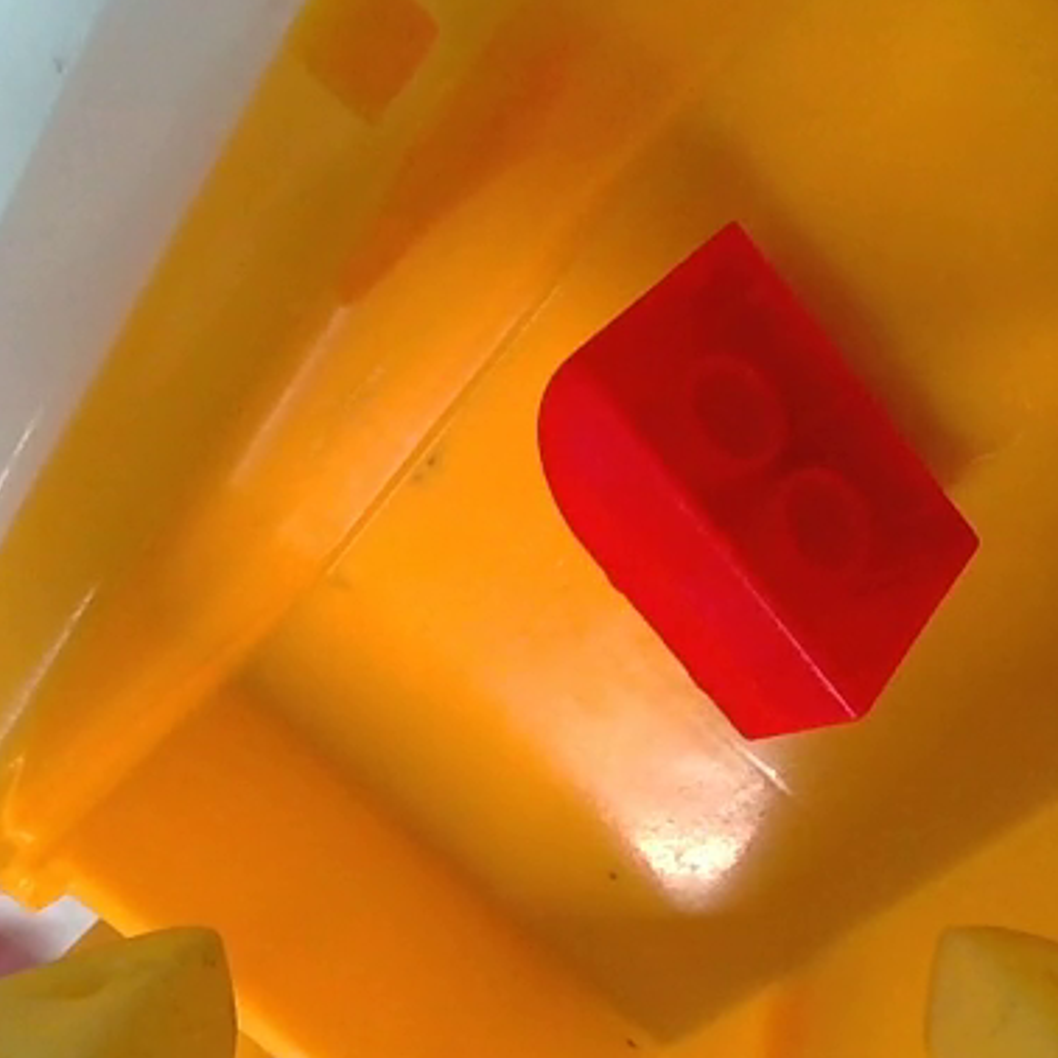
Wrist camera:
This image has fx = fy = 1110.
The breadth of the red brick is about 47 millimetres.
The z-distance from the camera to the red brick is 115 millimetres.
